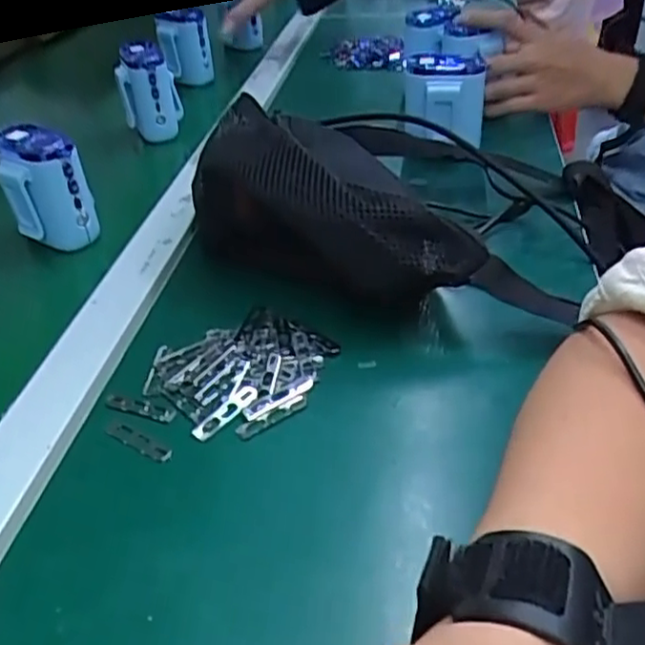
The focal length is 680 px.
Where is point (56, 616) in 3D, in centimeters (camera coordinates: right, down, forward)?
(-11.1, 12.3, 28.6)

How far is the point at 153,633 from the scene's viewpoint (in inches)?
10.85

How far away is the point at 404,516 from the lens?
1.035 ft

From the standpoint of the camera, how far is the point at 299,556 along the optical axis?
30.6 centimetres

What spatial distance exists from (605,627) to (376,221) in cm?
25.9

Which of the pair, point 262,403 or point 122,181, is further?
point 122,181

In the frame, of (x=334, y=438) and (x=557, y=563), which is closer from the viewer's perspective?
(x=557, y=563)

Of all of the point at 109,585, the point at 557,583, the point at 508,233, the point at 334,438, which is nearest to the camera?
the point at 557,583

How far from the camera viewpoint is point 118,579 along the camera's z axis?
298 millimetres

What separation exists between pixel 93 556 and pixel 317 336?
0.179 m

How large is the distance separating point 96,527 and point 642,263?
0.271m

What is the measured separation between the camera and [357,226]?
0.396m

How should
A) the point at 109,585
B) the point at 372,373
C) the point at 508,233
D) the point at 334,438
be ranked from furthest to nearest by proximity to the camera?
the point at 508,233 > the point at 372,373 > the point at 334,438 > the point at 109,585

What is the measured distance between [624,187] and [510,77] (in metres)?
0.291

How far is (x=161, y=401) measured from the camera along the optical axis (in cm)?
38.4

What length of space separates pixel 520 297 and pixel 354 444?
0.449ft

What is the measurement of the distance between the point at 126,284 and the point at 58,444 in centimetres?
14.9

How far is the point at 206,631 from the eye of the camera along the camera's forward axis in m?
0.277

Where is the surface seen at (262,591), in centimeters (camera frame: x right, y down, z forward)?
(-2.5, 11.5, 29.1)

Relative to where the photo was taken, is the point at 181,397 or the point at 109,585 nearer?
the point at 109,585

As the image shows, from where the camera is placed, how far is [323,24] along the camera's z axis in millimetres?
1010

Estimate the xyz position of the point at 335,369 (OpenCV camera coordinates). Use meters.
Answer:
(0.008, 0.028, 0.399)

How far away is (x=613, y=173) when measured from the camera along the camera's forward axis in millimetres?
874
